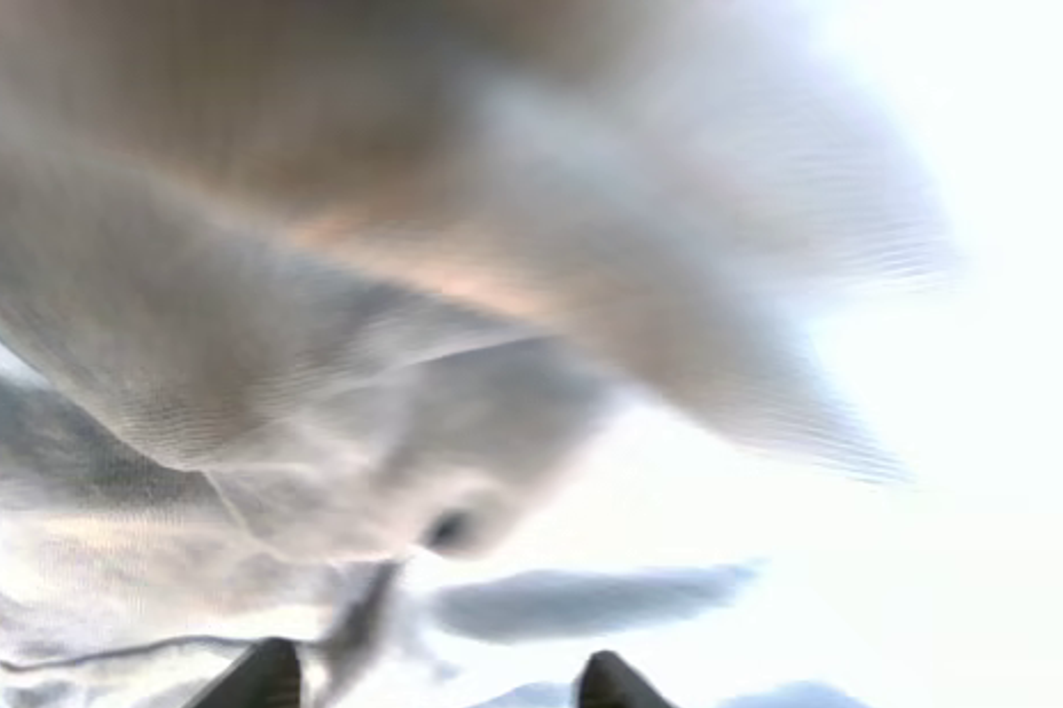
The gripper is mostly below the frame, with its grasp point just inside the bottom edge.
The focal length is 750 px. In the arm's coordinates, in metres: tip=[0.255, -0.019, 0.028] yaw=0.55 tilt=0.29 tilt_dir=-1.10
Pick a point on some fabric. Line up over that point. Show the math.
Fabric: at (33, 241)
Where the gripper would land: (445, 470)
Error right in the image ≈ -0.054 m
Error up in the image ≈ 0.040 m
Image right, in the arm's axes = (cos(yaw), sin(yaw)) = (cos(0.55), sin(0.55)) = (0.853, 0.523)
Image up, in the arm's axes = (-sin(yaw), cos(yaw)) = (-0.523, 0.853)
Move = error right × image right + error up × image up = -0.054 × (0.853, 0.523) + 0.040 × (-0.523, 0.853) = (-0.067, 0.006) m
Goal = tip + move = (0.255, -0.019) + (-0.067, 0.006) = (0.188, -0.013) m
Distance to move = √((-0.067)² + 0.006²) = 0.067 m
Already lined up (within 0.02 m)? 0.067 ≥ 0.02, so no
